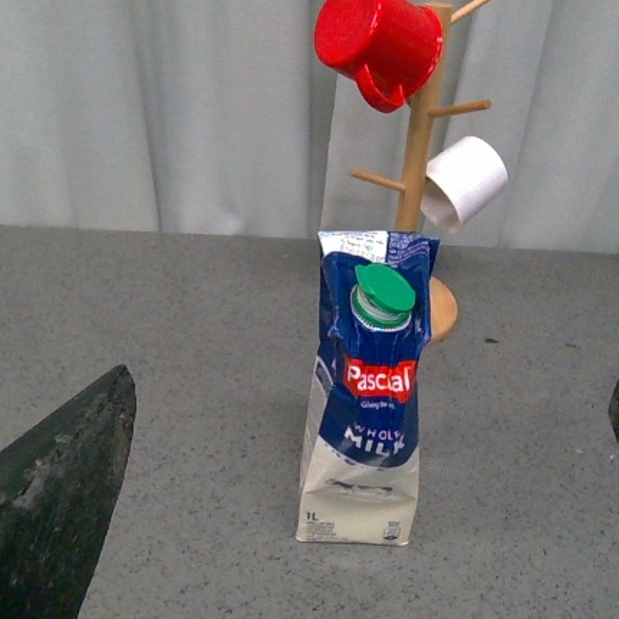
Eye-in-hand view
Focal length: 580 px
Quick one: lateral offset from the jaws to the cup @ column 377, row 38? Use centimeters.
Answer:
right by 3.2
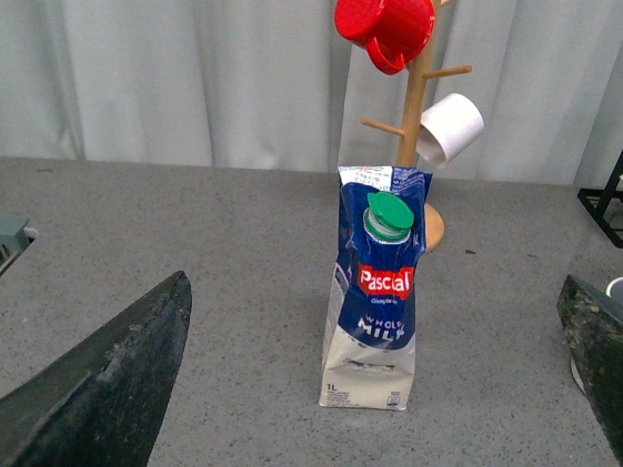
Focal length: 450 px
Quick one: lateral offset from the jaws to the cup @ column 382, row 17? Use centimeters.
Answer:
right by 3.6
